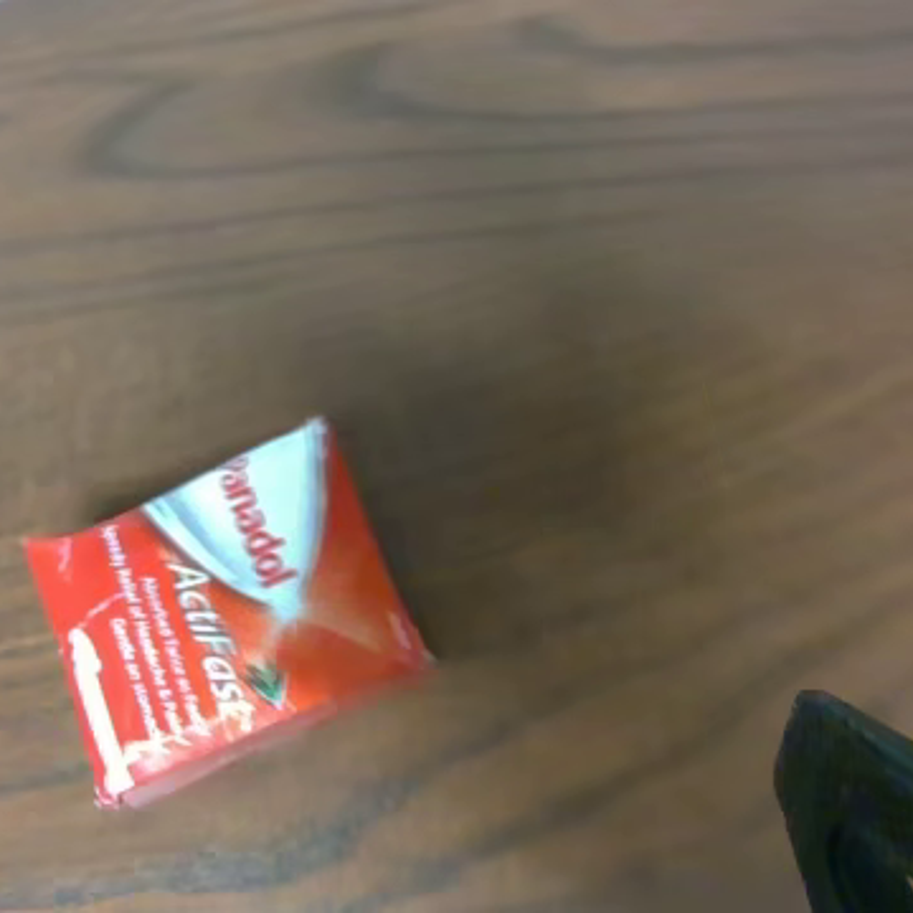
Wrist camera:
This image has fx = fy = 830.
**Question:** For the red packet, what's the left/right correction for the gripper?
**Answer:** That's 3.6 cm to the left.

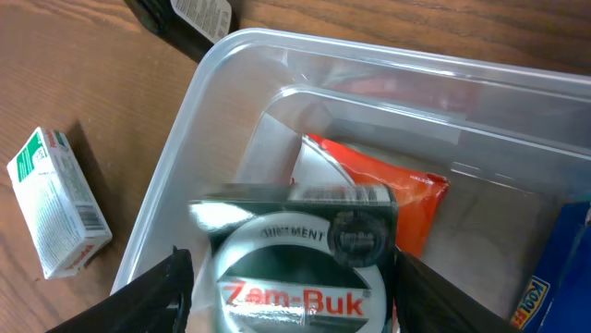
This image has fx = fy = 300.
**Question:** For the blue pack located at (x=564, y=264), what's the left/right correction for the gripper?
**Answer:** That's 10.0 cm to the right.

